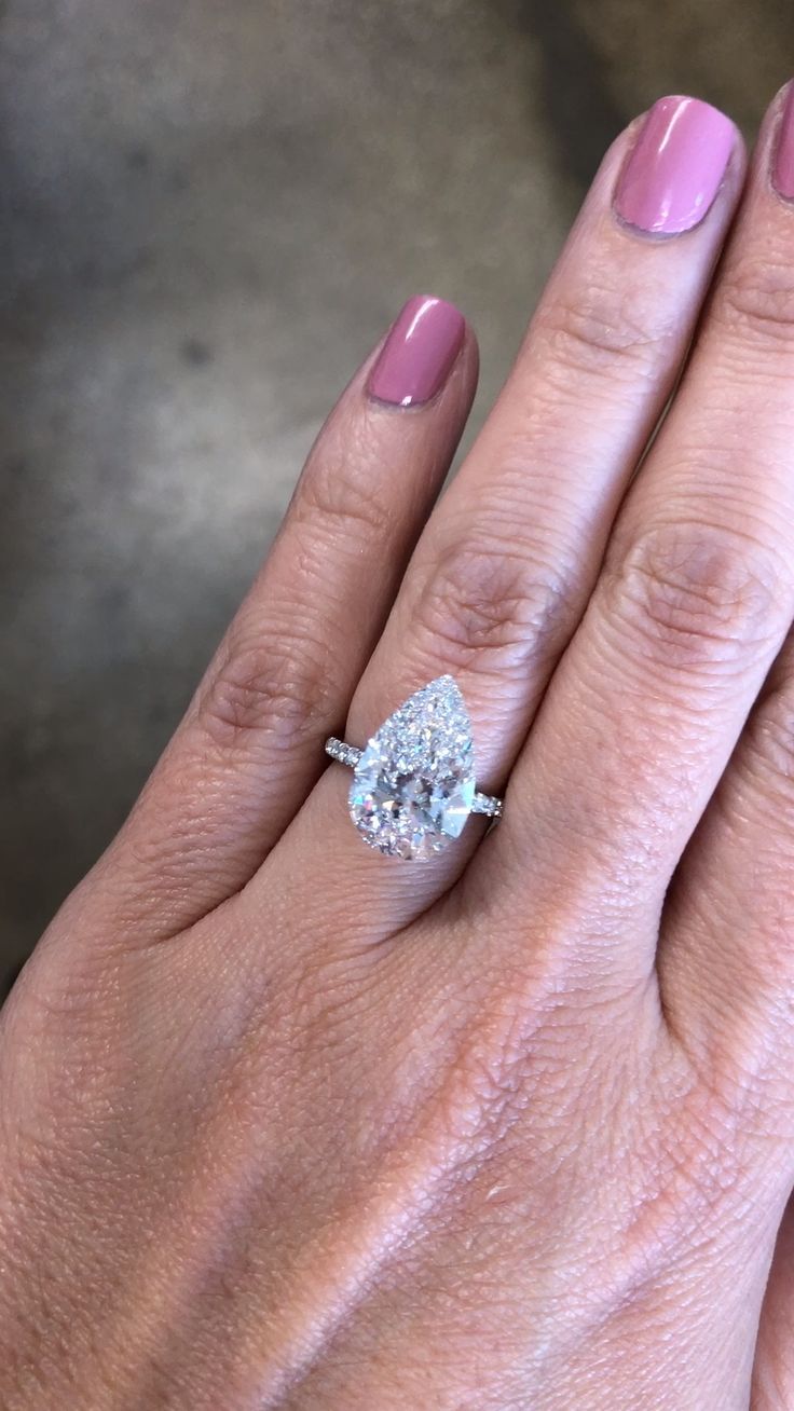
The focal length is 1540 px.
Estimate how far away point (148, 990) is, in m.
0.146
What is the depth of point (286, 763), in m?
0.148
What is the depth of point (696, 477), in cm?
13.7
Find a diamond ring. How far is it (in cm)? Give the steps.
Location: (416, 775)
Opposite edges: (393, 857), (446, 676)
Span in pixels = √((446 - 393)² + (857 - 676)²) = 189 px
Actual span ≈ 1.6 cm
Depth = focal length · actual span / span in pixels = 1540 · 1.6 / 189 = 13.0 cm
